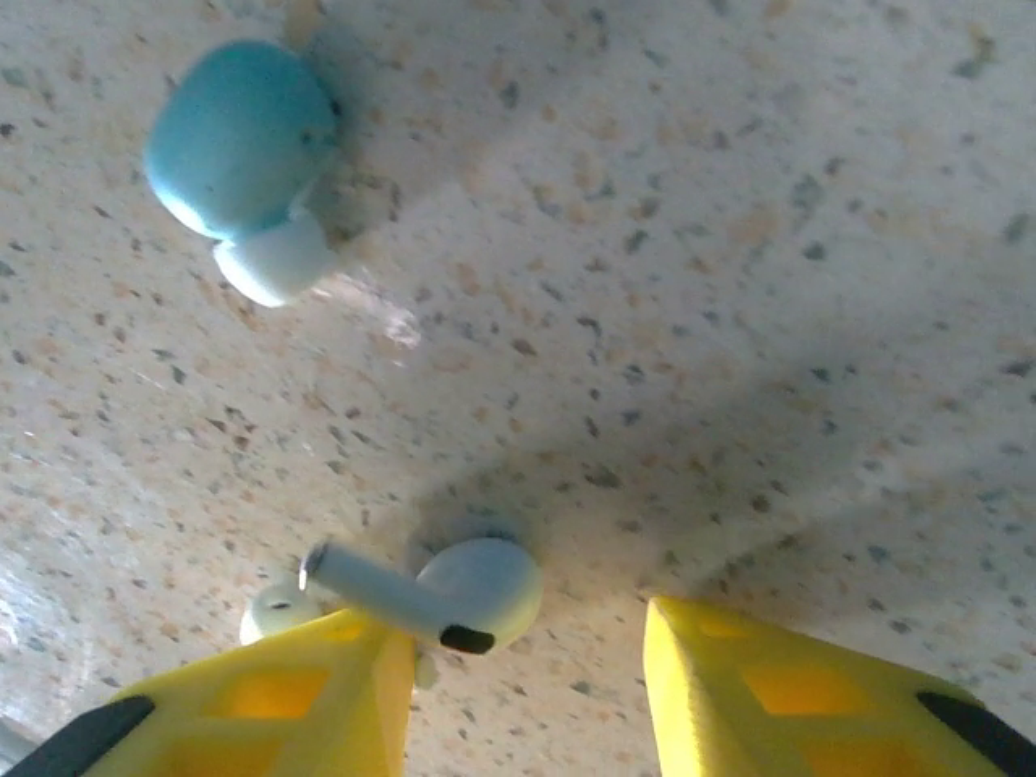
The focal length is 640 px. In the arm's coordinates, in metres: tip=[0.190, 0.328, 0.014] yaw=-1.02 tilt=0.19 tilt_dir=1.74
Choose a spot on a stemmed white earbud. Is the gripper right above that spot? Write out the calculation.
Stemmed white earbud: pixel (473, 588)
Going straight down, the gripper lands at: (529, 630)
Offset right in the image ≈ -0.007 m
Offset up in the image ≈ 0.010 m
Image right, in the arm's axes = (cos(yaw), sin(yaw)) = (cos(-1.02), sin(-1.02)) = (0.523, -0.852)
Image up, in the arm's axes = (-sin(yaw), cos(yaw)) = (0.852, 0.523)
Move = offset right × image right + offset up × image up = -0.007 × (0.523, -0.852) + 0.010 × (0.852, 0.523) = (0.005, 0.011) m
Target = tip + move = (0.190, 0.328) + (0.005, 0.011) = (0.195, 0.339) m
Distance to move = √(0.005² + 0.011²) = 0.012 m
Lined up (within 0.02 m)? 0.012 < 0.02, so yes
